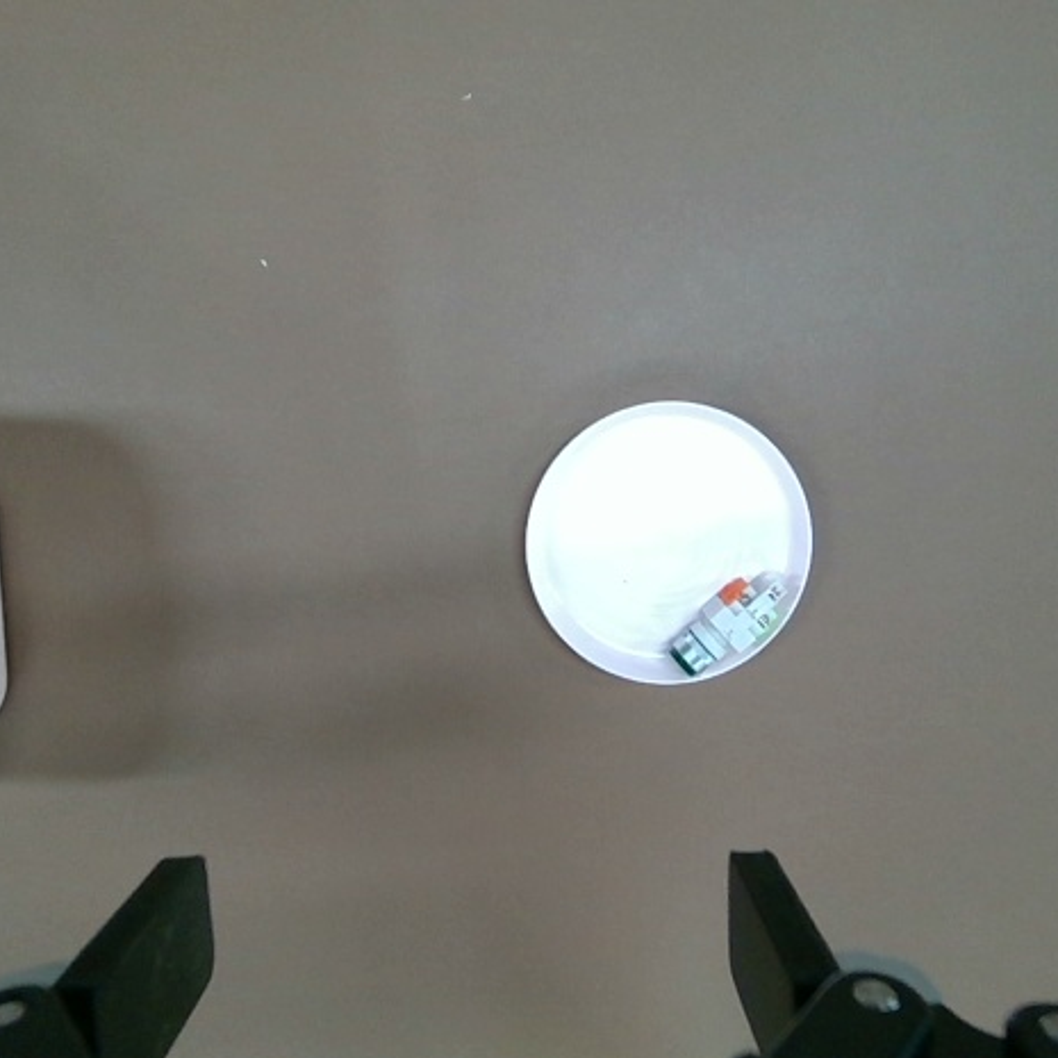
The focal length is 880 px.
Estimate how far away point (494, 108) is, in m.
0.549
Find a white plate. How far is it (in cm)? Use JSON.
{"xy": [667, 501], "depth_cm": 57.9}
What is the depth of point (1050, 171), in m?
0.543
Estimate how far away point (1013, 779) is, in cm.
59.9
